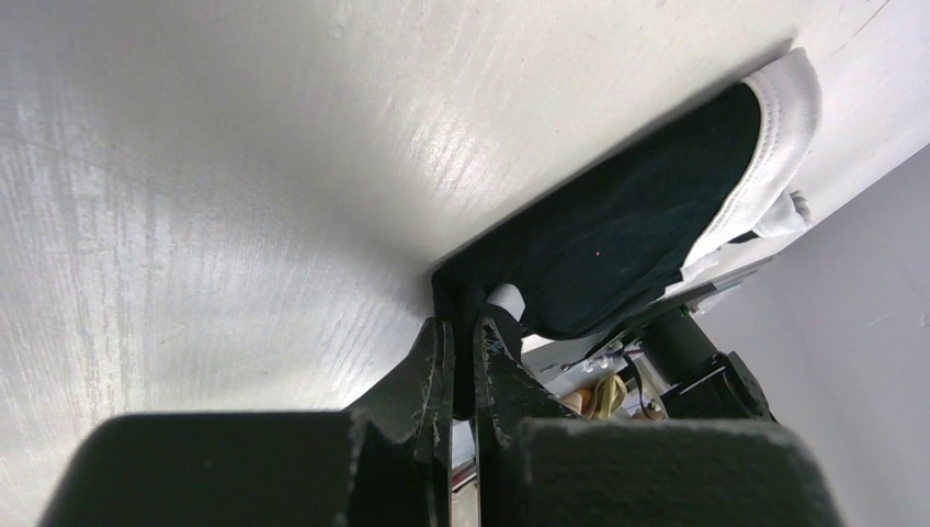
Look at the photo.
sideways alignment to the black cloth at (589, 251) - right: 1.7 inches
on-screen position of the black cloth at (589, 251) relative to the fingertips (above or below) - above
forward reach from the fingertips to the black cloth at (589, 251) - 1.2 inches
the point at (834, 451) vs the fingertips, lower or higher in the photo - lower
